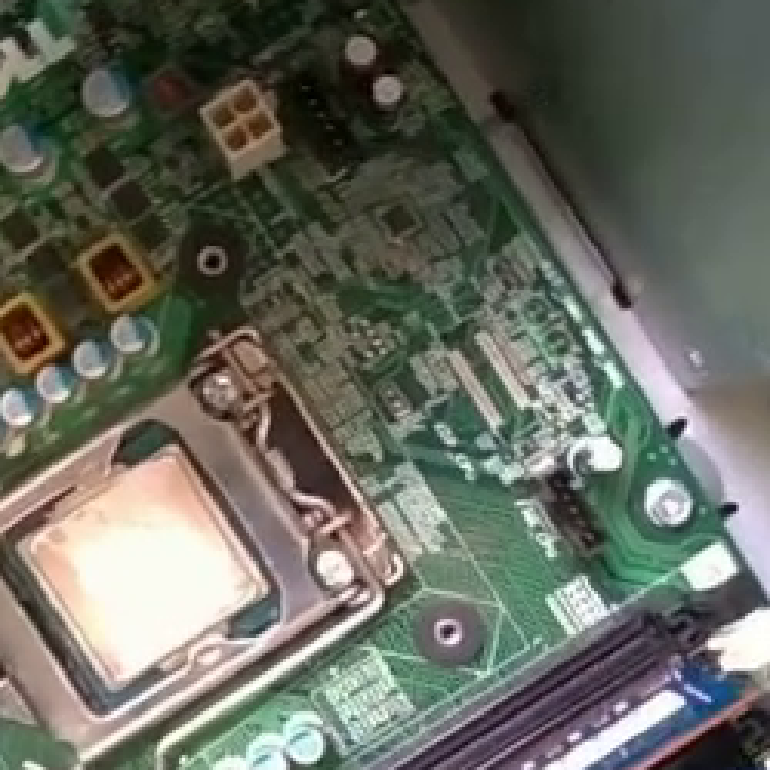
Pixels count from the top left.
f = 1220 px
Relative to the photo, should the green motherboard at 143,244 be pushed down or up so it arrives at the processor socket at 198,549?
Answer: down
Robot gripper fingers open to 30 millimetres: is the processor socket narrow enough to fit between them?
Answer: no
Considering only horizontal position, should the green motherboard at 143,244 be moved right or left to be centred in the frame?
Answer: right
